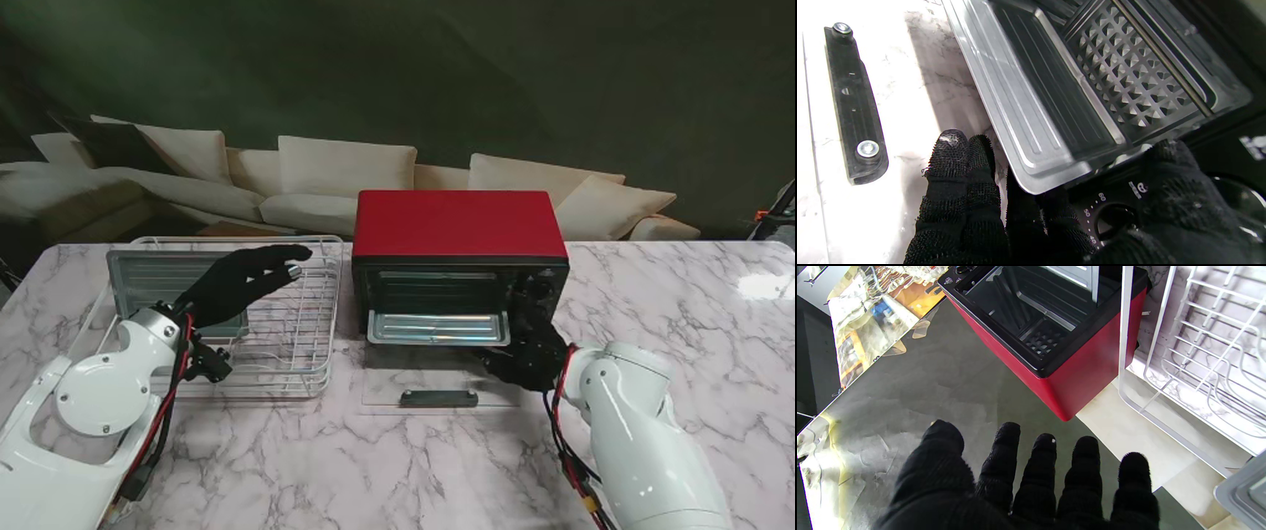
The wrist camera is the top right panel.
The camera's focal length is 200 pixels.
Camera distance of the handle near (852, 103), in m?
roughly 0.130m
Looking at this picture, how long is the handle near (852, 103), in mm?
roughly 117mm
